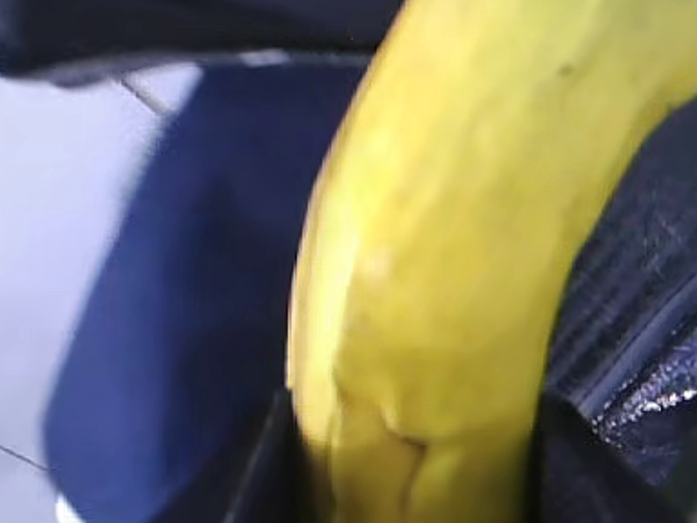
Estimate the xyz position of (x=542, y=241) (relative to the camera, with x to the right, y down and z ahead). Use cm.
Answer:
(2.0, -0.2, 9.2)

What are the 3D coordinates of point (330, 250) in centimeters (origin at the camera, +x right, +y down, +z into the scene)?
(-0.2, -0.1, 9.5)

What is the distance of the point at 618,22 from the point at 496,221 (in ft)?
0.079

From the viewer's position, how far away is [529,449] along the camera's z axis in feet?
0.335

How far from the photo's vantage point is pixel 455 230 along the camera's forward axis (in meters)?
0.089

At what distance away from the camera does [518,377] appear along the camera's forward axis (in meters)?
0.096

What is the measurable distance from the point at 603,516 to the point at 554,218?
30 mm

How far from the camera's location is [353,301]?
3.60 inches

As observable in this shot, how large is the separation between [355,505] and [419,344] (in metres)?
0.020

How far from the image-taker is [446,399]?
0.304 feet

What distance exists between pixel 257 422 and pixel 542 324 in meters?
0.036

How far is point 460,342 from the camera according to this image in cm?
9.1

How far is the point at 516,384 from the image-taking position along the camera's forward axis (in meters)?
0.096

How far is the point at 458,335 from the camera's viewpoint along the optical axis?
0.299 feet
